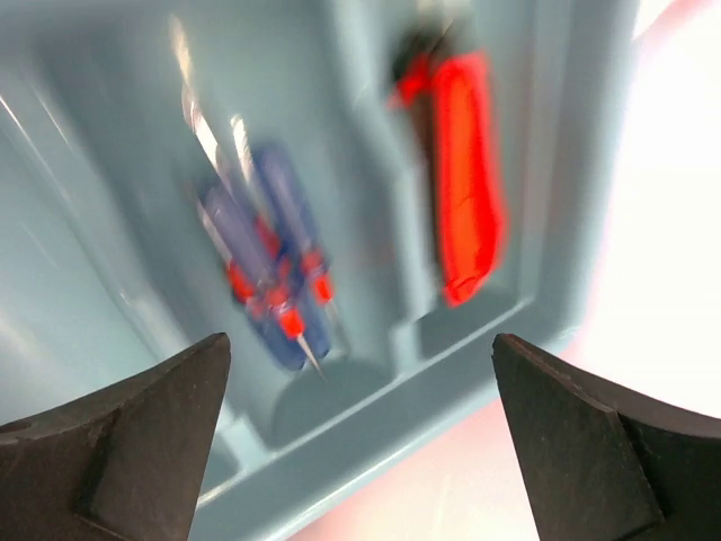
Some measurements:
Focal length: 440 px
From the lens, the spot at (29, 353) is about 216 mm away.
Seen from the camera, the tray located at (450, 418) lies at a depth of 308 mm.
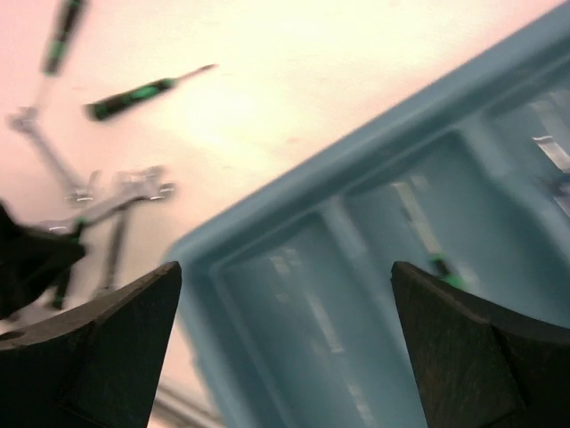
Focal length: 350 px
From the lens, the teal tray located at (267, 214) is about 252 mm away.
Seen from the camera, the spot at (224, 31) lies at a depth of 362 mm.
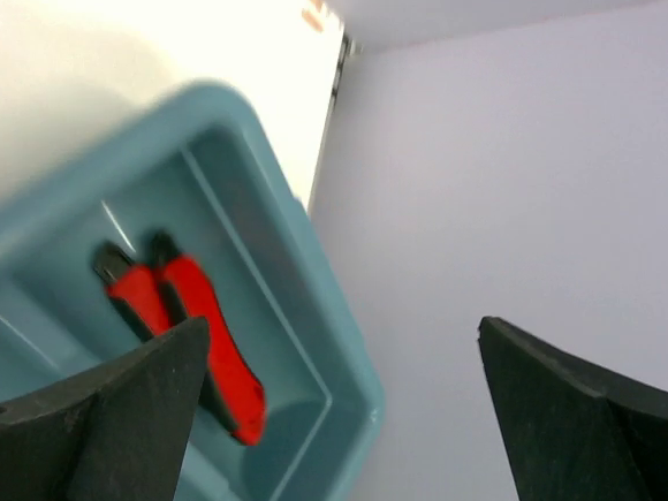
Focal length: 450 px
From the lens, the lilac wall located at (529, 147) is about 369 mm away.
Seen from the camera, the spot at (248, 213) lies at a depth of 268 mm.
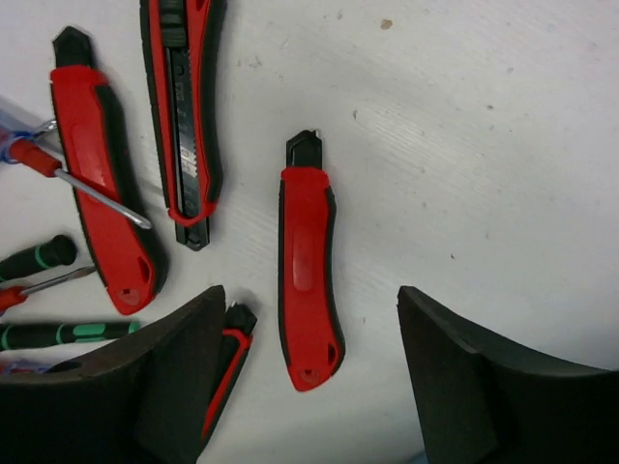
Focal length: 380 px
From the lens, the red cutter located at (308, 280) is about 221 mm away.
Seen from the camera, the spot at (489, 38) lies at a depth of 197 mm.
